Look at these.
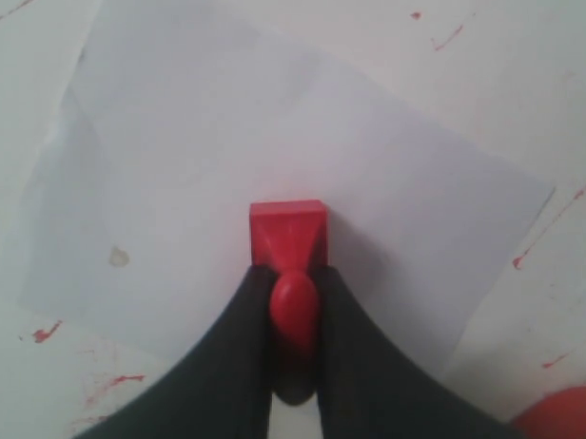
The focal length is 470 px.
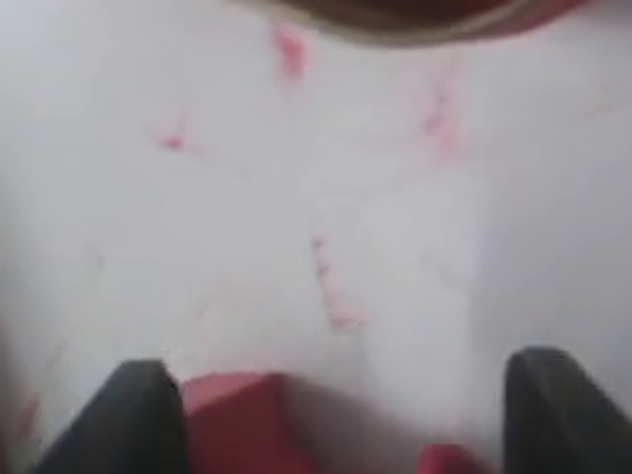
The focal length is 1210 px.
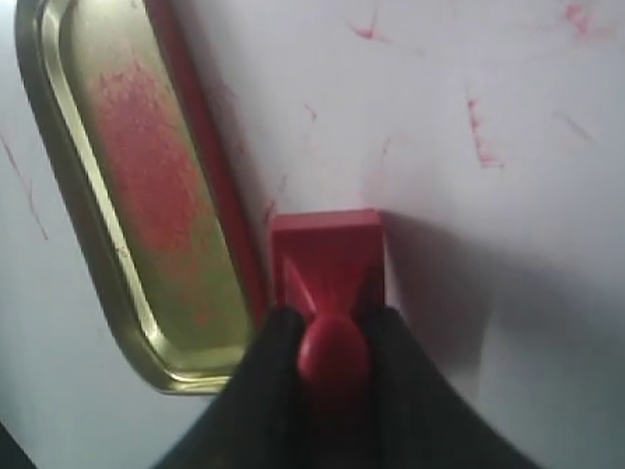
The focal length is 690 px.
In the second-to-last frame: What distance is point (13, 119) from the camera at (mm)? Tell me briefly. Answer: The scene depth at point (13, 119) is 177 mm.
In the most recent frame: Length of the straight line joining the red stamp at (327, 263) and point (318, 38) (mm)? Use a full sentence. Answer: From the red stamp at (327, 263) to point (318, 38) it is 52 mm.
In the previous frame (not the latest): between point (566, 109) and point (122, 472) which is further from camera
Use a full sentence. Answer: Comparing point (566, 109) with point (122, 472), the object at greater depth is point (566, 109).
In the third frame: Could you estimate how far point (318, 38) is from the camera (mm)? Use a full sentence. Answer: From where the picture was taken, point (318, 38) is about 140 mm away.
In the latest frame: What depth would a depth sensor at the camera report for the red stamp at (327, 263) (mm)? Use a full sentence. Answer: The camera is separated from the red stamp at (327, 263) by 115 mm.
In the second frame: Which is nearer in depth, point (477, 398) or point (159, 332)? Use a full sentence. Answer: Weighing point (477, 398) against point (159, 332) for camera distance, the nearer is point (477, 398).
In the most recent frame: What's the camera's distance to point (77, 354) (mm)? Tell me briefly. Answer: Point (77, 354) appears at a camera distance of 293 mm.
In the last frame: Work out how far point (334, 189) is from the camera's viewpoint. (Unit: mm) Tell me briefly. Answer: Looking through the camera, point (334, 189) is about 147 mm away.
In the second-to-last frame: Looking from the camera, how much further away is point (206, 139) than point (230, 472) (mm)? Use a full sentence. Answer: Seen from the camera, point (206, 139) lies further off than point (230, 472) by about 21 mm.
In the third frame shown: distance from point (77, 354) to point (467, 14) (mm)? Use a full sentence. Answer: Taking depth into account, point (77, 354) and point (467, 14) are 234 mm apart.
